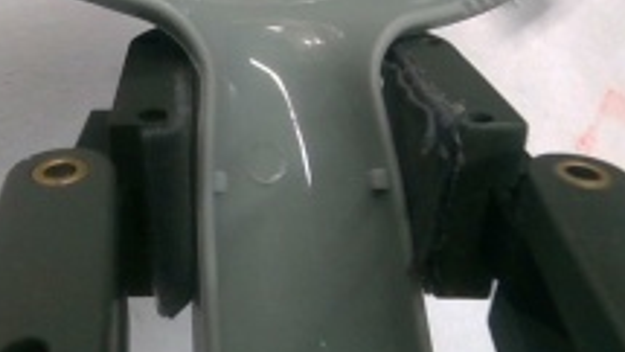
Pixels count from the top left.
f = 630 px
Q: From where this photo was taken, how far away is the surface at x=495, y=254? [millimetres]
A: I'd estimate 89 mm.
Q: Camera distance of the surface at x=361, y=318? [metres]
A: Roughly 0.086 m from the viewpoint.
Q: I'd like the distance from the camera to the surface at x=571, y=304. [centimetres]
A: Depth: 6.8 cm.
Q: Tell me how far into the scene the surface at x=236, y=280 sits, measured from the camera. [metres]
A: Around 0.085 m.
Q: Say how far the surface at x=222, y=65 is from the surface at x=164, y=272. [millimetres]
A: Somewhere around 33 mm.
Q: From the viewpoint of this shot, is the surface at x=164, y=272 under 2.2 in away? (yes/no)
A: no
